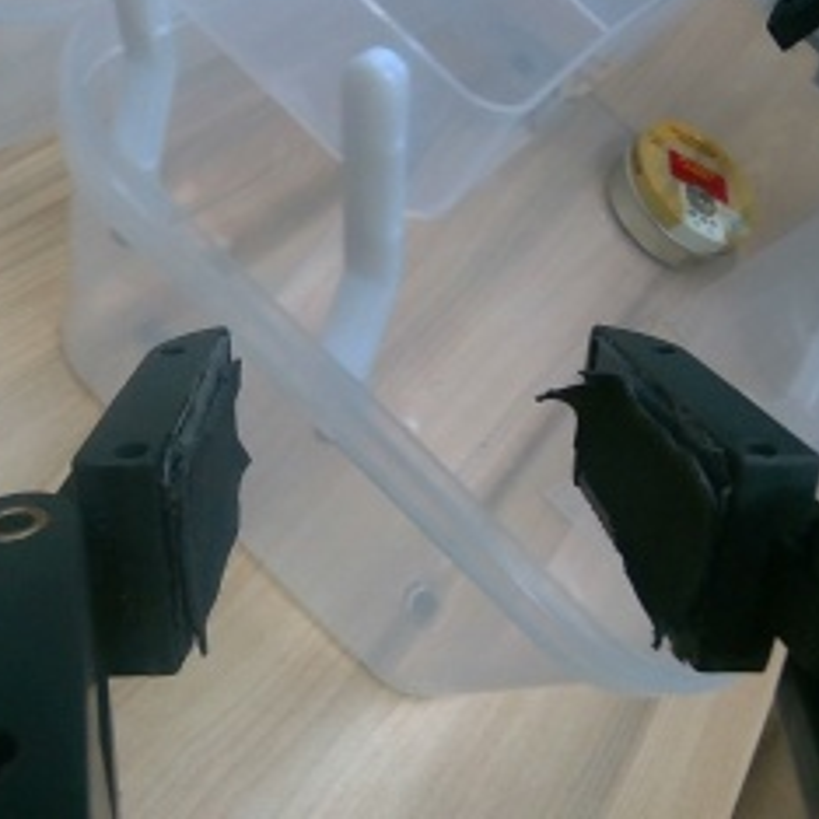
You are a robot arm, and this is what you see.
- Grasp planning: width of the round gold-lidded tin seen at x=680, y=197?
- 63 millimetres.
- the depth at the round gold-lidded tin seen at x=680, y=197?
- 341 millimetres.
